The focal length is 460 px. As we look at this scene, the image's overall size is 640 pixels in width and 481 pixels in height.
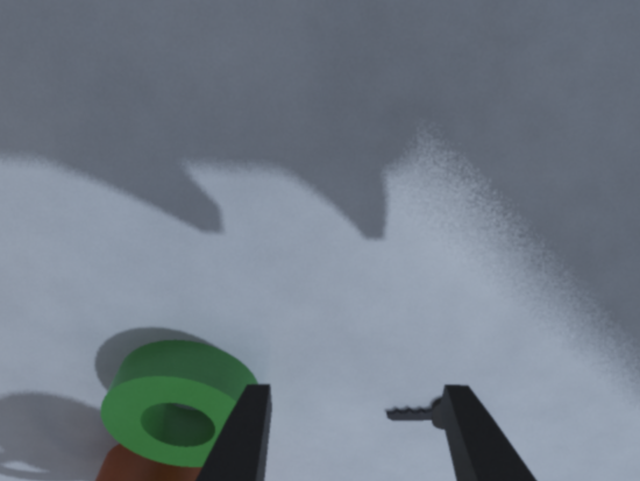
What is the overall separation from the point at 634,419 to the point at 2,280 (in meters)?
0.28

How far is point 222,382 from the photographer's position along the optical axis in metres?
0.18

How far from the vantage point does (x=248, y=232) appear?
0.16m

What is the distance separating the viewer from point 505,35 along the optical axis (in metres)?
0.12

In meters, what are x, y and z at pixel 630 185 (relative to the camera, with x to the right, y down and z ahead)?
(0.099, -0.017, 0.144)

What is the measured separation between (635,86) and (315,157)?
93mm

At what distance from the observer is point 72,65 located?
0.13 metres

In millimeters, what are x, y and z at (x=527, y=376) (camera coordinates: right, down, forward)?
(91, 59, 198)

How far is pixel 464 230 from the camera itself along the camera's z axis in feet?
0.51

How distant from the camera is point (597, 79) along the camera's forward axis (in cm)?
12.7

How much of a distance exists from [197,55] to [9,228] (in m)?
0.10

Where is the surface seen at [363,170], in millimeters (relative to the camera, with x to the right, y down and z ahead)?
(14, -22, 146)

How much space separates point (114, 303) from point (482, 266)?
143 mm

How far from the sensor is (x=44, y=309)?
0.613 feet

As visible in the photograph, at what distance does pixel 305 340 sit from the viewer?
0.19 metres

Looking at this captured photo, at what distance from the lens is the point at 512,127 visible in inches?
5.33
